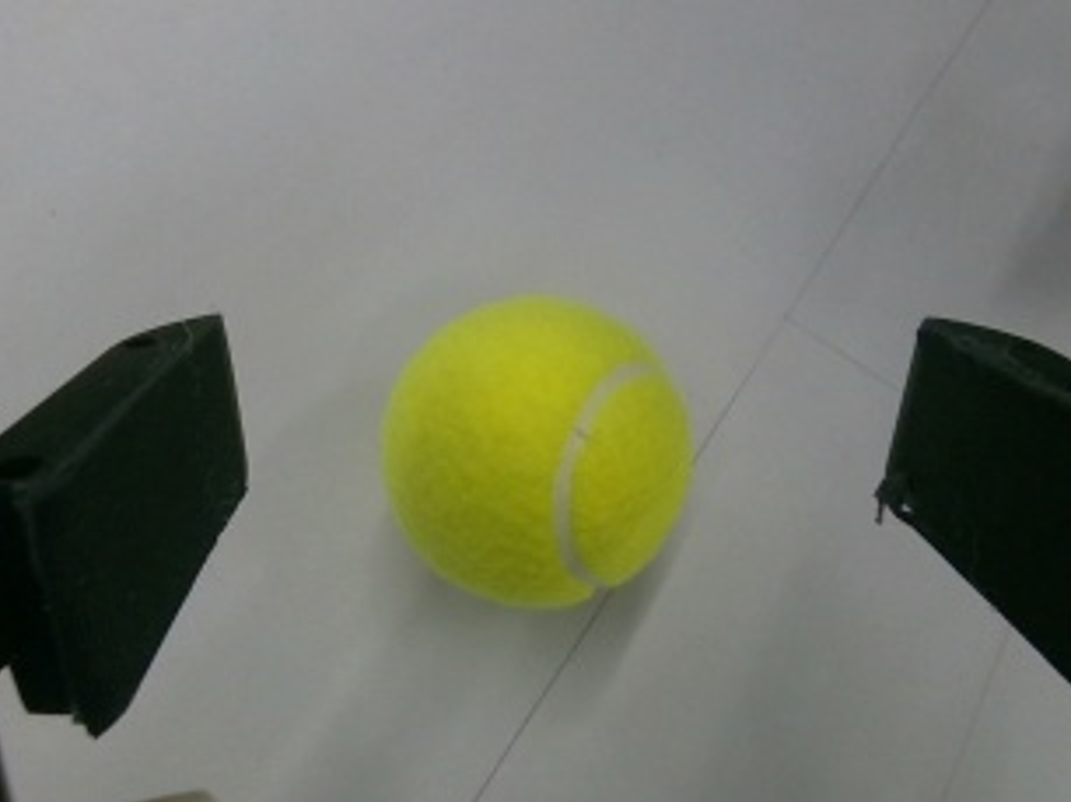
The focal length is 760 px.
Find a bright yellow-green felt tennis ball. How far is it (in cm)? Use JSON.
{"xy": [537, 422], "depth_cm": 13.6}
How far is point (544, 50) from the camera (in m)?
0.267
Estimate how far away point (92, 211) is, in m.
0.216
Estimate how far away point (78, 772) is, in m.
0.160
